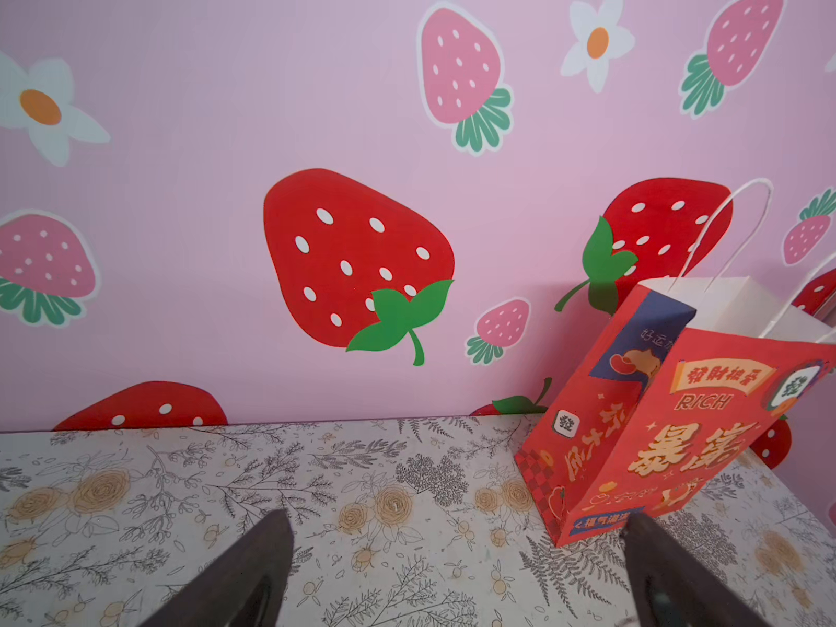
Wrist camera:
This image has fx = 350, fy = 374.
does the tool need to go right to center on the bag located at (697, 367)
Yes
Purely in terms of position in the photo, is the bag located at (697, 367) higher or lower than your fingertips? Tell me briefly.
In the photo, the bag located at (697, 367) appears higher than the fingertips.
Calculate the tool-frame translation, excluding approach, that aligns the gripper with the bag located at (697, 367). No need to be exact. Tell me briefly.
Move 17 centimeters right and 6 centimeters down.
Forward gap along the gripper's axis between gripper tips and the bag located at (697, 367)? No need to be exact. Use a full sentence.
The forward offset of the bag located at (697, 367) from the gripper's fingertips along the tool axis is 16 centimeters.
